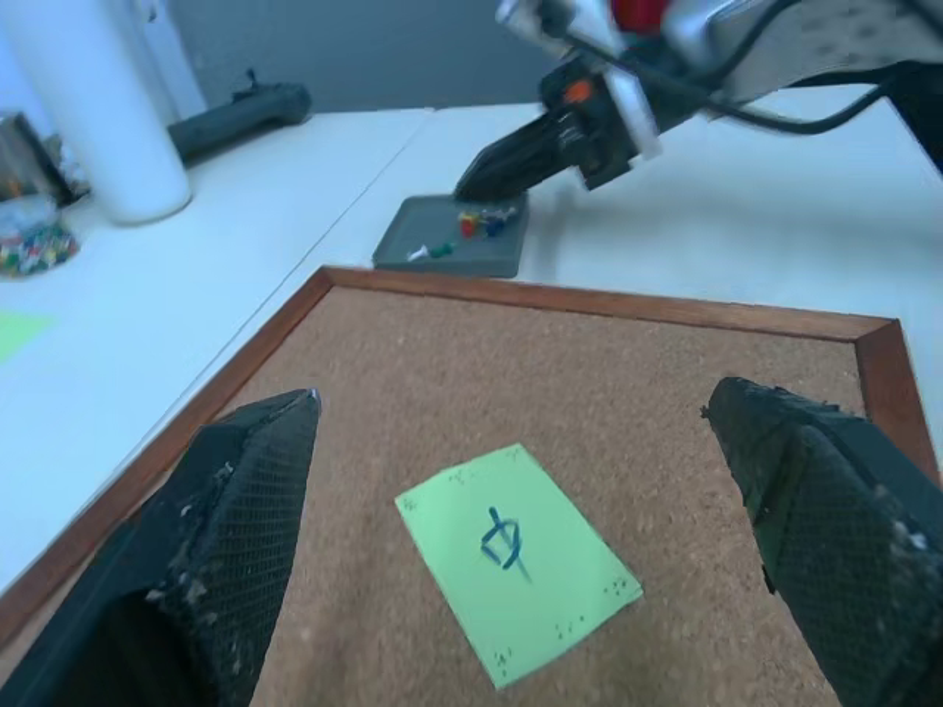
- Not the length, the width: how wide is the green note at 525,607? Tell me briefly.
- In reality, the green note at 525,607 is 0.052 m wide.
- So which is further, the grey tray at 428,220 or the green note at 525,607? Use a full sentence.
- Comparing the green note at 525,607 and the grey tray at 428,220, the more distant object is the grey tray.
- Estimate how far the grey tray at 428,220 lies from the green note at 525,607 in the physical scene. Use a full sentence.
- The green note at 525,607 and the grey tray at 428,220 sit about 0.285 m from each other.
